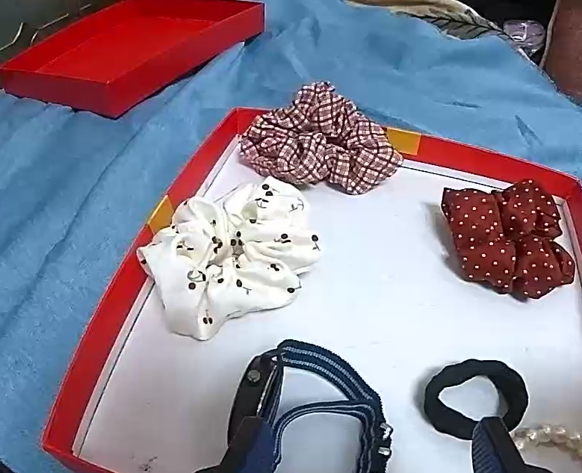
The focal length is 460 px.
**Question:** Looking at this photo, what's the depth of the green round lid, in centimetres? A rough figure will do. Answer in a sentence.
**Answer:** I can't find the green round lid in this picture.

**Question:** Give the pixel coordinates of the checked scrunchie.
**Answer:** <318, 137>

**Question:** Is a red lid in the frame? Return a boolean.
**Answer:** True

